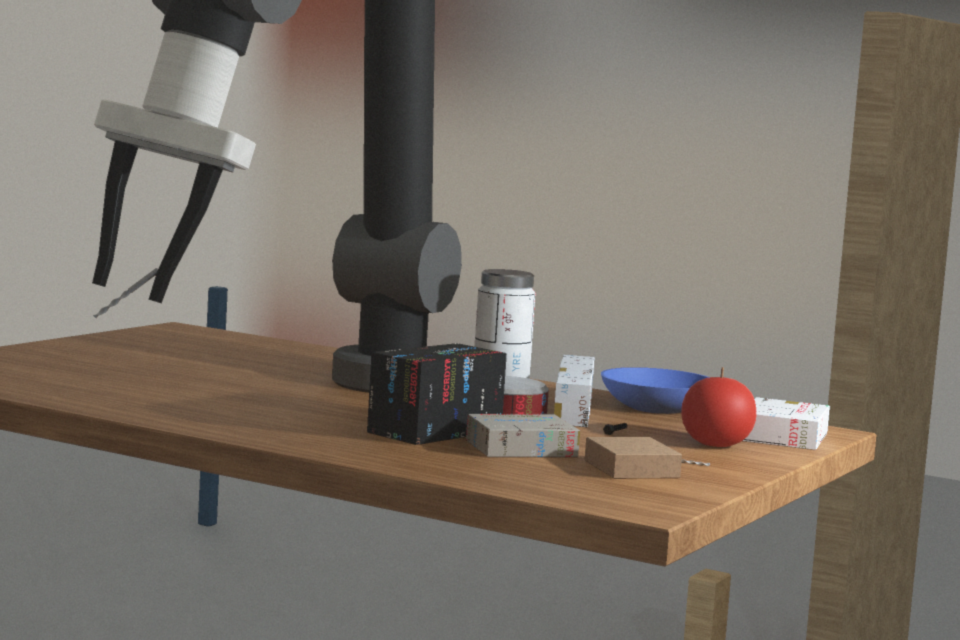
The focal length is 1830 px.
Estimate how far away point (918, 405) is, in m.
3.927
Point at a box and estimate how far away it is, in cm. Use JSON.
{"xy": [433, 391], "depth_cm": 169.4}
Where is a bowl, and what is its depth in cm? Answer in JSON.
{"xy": [649, 394], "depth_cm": 189.3}
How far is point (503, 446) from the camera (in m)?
1.658
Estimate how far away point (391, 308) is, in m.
1.941
